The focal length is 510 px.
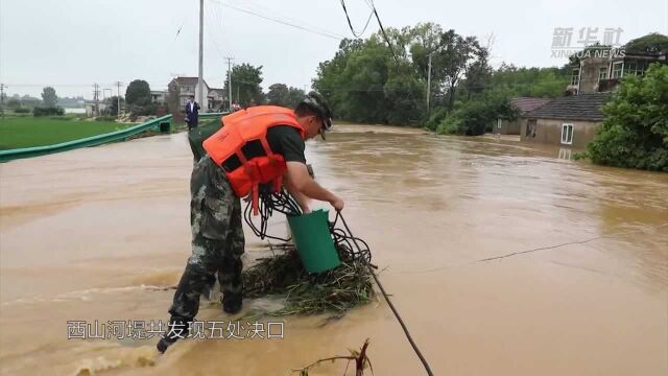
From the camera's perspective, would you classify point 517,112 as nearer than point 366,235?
No

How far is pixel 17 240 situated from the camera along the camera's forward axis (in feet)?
16.7

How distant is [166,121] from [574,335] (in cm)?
2241

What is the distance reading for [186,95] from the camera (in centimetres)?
6900

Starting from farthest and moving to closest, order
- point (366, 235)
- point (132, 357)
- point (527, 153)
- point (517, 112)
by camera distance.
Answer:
point (517, 112) → point (527, 153) → point (366, 235) → point (132, 357)

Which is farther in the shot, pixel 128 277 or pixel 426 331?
pixel 128 277

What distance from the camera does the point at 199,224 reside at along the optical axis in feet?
9.68

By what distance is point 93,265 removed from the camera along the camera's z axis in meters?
4.37

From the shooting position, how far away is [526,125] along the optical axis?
2908 centimetres

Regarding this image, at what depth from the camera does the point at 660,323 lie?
3459 millimetres

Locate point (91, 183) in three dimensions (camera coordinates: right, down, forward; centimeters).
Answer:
(-408, -8, 858)

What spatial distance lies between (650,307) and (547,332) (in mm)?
1070

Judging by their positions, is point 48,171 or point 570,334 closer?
point 570,334

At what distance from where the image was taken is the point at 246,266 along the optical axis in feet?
13.8

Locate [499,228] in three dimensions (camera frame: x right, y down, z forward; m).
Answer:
(1.98, 0.48, 6.10)

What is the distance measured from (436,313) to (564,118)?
80.7 feet

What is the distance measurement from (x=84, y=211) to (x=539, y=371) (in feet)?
18.6

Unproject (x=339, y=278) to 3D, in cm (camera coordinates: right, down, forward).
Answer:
(4, 62, 349)

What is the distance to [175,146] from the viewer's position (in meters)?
16.2

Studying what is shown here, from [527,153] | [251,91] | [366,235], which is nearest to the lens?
[366,235]

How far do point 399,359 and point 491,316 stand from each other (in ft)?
3.02

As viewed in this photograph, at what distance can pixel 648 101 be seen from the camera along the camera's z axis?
47.7ft

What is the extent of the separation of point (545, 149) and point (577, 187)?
1304 centimetres
